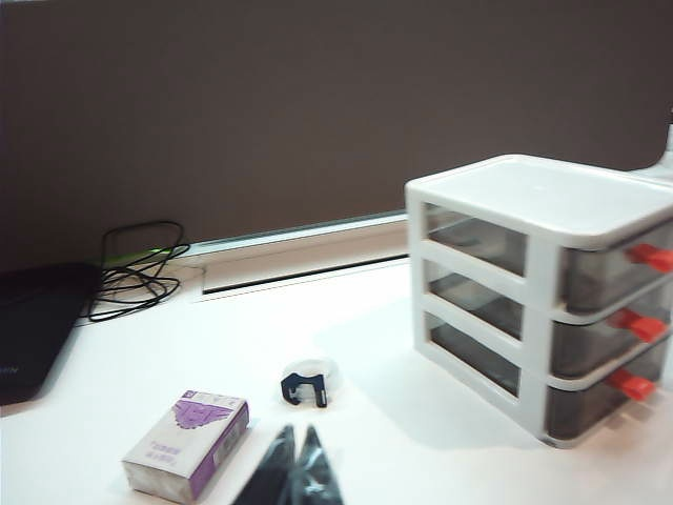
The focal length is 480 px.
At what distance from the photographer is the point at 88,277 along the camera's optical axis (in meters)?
0.610

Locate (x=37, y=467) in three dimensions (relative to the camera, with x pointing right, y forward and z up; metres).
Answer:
(-0.225, 0.348, -0.156)

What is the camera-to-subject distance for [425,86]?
0.658m

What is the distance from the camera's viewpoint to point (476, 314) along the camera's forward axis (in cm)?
36.5

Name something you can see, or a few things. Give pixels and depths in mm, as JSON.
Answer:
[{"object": "purple box", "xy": [186, 446], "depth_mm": 319}, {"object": "small black clip", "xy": [304, 388], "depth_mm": 385}]

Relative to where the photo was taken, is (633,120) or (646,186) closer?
(646,186)

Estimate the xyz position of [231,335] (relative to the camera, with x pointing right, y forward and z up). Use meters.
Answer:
(-0.117, 0.491, -0.084)

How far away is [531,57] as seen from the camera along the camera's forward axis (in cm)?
67.5

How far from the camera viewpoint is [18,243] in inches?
24.28

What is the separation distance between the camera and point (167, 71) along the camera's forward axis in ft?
1.887

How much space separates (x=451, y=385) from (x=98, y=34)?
53.2 cm

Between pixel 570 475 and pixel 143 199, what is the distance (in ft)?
1.862

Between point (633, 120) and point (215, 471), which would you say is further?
point (633, 120)

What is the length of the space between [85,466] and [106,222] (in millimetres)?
371

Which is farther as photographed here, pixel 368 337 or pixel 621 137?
pixel 621 137

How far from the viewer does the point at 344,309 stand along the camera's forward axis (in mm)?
520

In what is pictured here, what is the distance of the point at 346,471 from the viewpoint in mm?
323

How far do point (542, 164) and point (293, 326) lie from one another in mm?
282
